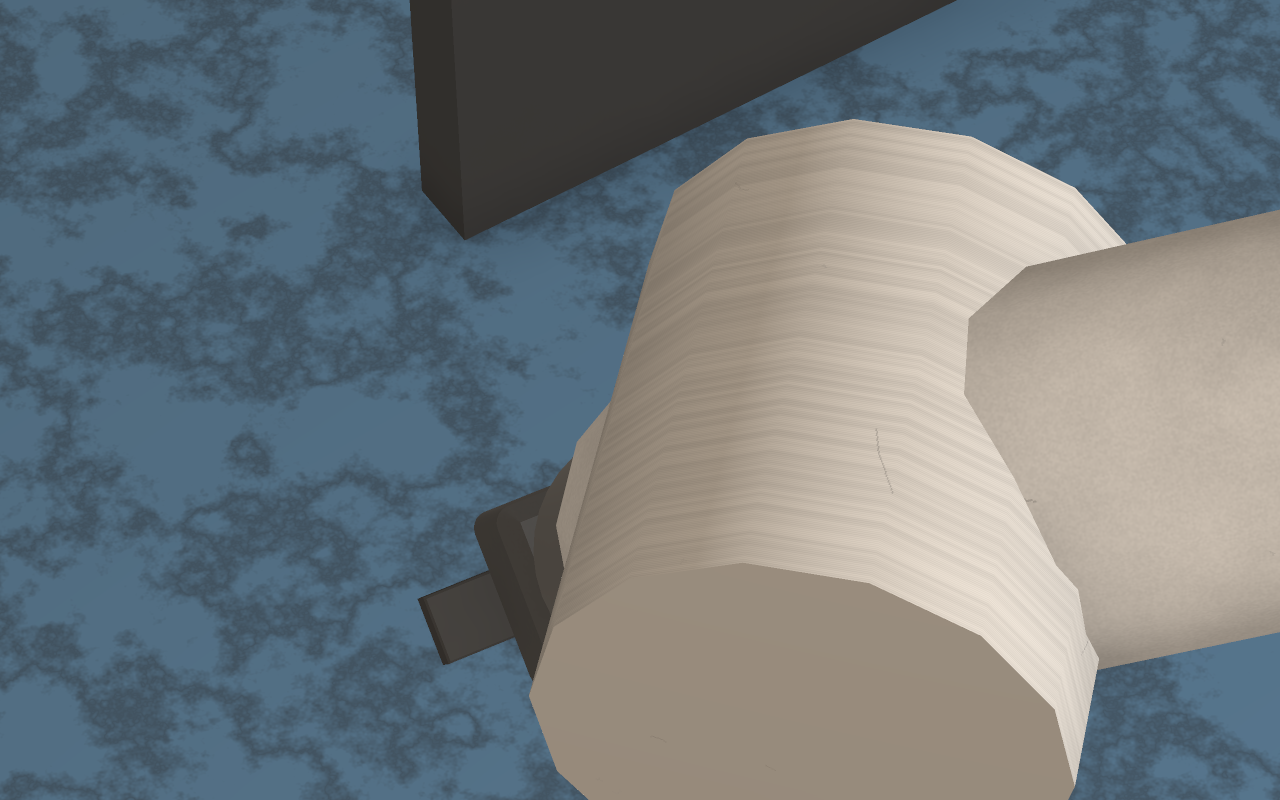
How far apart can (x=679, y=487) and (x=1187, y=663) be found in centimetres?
124.8

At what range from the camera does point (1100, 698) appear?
2.180m

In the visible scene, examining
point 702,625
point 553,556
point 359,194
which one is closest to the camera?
point 702,625

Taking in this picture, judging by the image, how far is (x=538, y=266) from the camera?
234.1 centimetres

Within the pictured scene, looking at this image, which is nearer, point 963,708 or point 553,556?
point 963,708

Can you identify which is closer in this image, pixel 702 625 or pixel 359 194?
pixel 702 625

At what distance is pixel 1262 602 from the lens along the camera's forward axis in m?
0.980

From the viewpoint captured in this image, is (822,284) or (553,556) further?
(553,556)

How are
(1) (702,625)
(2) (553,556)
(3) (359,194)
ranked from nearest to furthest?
1. (1) (702,625)
2. (2) (553,556)
3. (3) (359,194)

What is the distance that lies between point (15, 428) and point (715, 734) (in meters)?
1.329

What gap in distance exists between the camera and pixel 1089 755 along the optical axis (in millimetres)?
2160

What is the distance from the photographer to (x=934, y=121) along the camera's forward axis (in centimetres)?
239.7

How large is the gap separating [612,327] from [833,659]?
135.9 centimetres

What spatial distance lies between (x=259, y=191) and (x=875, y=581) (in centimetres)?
145.2

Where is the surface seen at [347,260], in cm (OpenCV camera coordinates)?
(-13.3, -6.3, 234.5)

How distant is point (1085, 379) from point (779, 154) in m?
0.087

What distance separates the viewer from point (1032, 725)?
0.965 metres

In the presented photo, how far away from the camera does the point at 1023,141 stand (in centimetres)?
238.8

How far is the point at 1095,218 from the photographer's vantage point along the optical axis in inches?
40.23

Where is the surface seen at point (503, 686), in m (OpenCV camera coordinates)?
(-0.058, 0.121, 2.187)

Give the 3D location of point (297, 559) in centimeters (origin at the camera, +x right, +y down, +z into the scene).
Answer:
(-14.8, 6.9, 223.3)

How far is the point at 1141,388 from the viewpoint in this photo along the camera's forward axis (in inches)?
38.14

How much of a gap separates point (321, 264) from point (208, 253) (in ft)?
0.171
